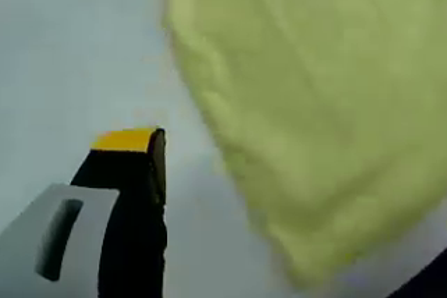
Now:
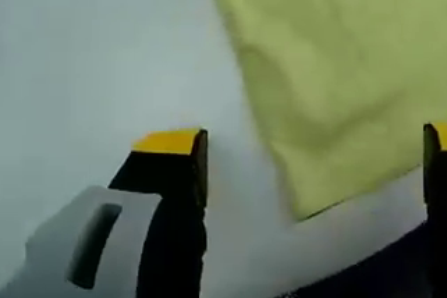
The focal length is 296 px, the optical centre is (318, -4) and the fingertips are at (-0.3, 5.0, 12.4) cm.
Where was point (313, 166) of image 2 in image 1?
[307, 245]
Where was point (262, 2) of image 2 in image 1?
[238, 93]
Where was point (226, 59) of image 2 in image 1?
[211, 155]
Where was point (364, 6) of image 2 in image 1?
[339, 77]
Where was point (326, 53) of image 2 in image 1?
[307, 136]
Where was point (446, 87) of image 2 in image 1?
[432, 143]
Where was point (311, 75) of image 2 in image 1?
[294, 160]
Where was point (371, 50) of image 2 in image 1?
[351, 124]
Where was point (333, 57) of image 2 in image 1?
[314, 139]
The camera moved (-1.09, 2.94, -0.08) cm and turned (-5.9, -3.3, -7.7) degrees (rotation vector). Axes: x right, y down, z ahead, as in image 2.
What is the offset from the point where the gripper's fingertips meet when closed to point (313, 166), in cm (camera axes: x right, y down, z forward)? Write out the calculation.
Same point in image 1: (307, 245)
Lens distortion: too large to triangulate
Depth by eye ≈ 12.7 cm
Right of the camera ≈ -0.3 cm
Down from the camera ≈ 8.3 cm
From the fingertips = (right, down, depth) - fingertips = (-0.3, 8.3, 12.7) - (-0.3, 5.0, 12.4) = (0.0, 3.3, 0.3) cm
Between the fingers? no
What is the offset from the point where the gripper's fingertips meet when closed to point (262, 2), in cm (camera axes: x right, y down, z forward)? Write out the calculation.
Same point in image 1: (238, 93)
Lens distortion: too large to triangulate
Depth by eye ≈ 17.0 cm
Right of the camera = (x - centre x) × depth / focal length = (262 - 318) × 17.0 / 296 = -3.2 cm
Down from the camera = (y - centre y) × depth / focal length = (2 - (-4)) × 17.0 / 296 = 0.3 cm
From the fingertips = (right, down, depth) - fingertips = (-3.2, 0.3, 17.0) - (-0.3, 5.0, 12.4) = (-2.9, -4.7, 4.6) cm
Between the fingers? no
